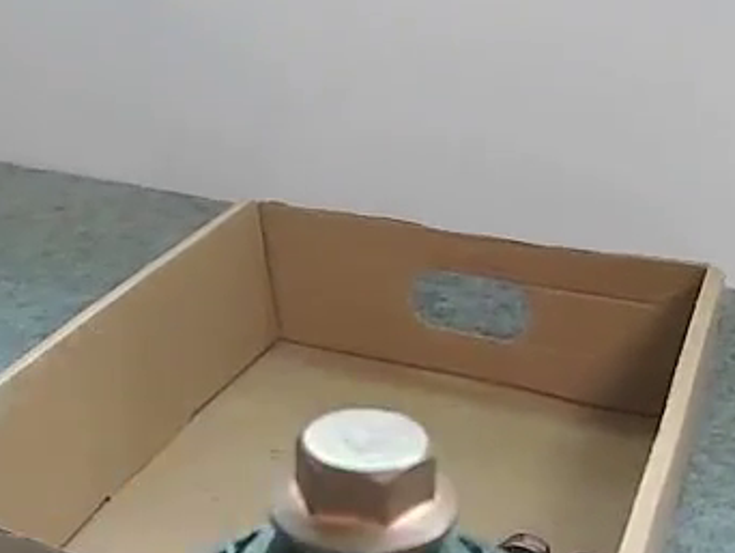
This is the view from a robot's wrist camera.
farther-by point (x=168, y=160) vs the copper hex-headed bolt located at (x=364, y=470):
460mm
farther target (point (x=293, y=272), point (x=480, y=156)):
point (x=480, y=156)
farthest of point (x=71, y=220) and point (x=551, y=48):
point (x=71, y=220)
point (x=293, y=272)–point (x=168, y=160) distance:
200mm
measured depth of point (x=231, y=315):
362mm
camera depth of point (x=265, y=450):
350mm
